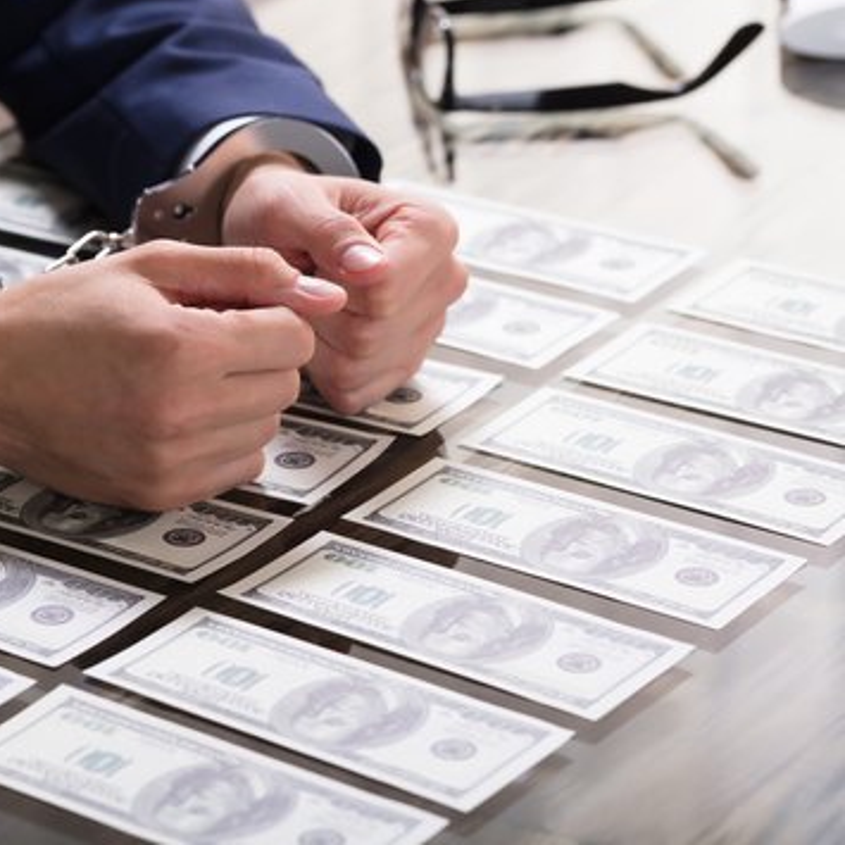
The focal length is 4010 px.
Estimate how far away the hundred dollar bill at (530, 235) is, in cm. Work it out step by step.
Edges: (398, 185), (699, 258)
True size ≈ 13.6 cm
Size in the image = √((699 - 398)² + (258 - 185)²) = 310 px
Depth = focal length · true size / size in the image = 4010 · 13.6 / 310 = 175.9 cm
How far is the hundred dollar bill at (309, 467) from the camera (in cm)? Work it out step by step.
Edges: (242, 489), (393, 438)
True size ≈ 6.3 cm
Size in the image = √((393 - 242)² + (489 - 438)²) = 159 px
Depth = focal length · true size / size in the image = 4010 · 6.3 / 159 = 158.9 cm
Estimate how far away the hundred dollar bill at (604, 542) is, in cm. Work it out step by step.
Edges: (387, 488), (766, 595)
True size ≈ 14.7 cm
Size in the image = √((766 - 387)² + (595 - 488)²) = 394 px
Depth = focal length · true size / size in the image = 4010 · 14.7 / 394 = 149.6 cm
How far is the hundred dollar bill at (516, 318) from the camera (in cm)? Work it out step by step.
Edges: (438, 341), (616, 315)
True size ≈ 7.6 cm
Size in the image = √((616 - 438)² + (341 - 315)²) = 180 px
Depth = focal length · true size / size in the image = 4010 · 7.6 / 180 = 169.3 cm
